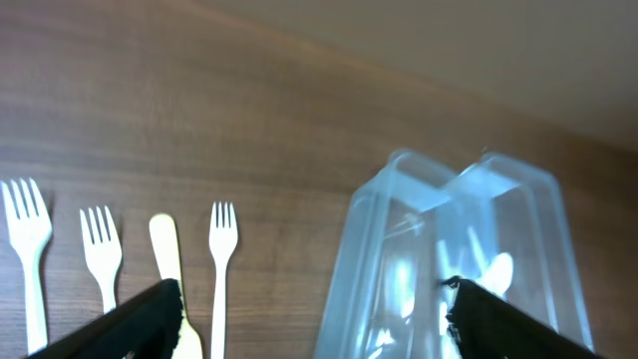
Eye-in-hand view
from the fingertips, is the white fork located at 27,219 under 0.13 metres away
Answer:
no
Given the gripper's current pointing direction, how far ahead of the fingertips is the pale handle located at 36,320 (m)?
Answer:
approximately 0.108 metres
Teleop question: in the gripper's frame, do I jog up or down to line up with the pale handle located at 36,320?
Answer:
down
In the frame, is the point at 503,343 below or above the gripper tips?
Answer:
below
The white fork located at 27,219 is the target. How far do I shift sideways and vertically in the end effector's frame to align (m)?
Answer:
left by 0.249 metres / down by 0.078 metres
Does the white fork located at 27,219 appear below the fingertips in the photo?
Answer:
no
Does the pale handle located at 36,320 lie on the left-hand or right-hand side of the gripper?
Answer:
left
